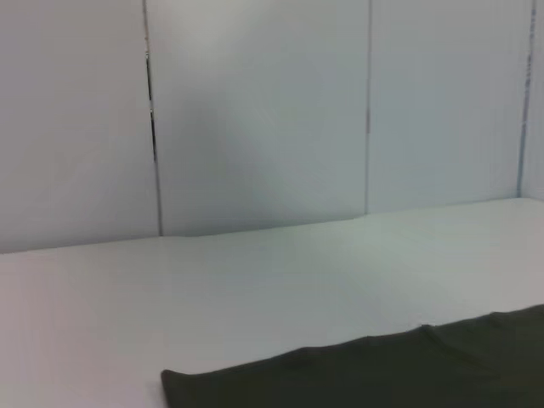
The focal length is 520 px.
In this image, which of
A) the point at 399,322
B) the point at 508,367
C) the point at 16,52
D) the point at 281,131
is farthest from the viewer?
the point at 281,131

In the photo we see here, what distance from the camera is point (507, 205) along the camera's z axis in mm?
1055

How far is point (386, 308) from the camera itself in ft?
1.931

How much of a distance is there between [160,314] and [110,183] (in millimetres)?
319

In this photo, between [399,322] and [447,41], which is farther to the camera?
[447,41]

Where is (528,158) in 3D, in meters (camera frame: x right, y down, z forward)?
(0.544, -0.101, 1.087)

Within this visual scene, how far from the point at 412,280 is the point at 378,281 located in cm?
4.5

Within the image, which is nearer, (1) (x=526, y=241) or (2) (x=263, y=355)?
(2) (x=263, y=355)

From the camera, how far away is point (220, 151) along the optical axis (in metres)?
0.875

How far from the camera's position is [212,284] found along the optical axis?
67.4 centimetres

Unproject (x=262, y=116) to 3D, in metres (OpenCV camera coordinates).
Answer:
(-0.007, -0.154, 0.882)

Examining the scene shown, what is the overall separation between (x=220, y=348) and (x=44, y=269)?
1.175ft

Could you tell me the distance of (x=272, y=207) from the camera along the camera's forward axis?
0.931m

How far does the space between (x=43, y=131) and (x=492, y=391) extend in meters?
0.683

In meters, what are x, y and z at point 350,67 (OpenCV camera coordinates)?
(0.148, -0.245, 0.912)

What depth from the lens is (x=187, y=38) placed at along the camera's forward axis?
2.673 ft

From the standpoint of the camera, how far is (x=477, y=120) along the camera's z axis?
1.031 meters

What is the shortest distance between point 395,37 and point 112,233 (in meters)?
0.597

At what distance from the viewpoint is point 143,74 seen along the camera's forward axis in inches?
31.79

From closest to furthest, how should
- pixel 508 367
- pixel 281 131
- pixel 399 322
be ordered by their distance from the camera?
pixel 508 367 < pixel 399 322 < pixel 281 131

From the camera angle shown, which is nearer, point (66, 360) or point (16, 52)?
point (66, 360)

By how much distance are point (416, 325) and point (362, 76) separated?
52.0 centimetres

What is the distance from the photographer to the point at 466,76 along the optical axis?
3.271ft
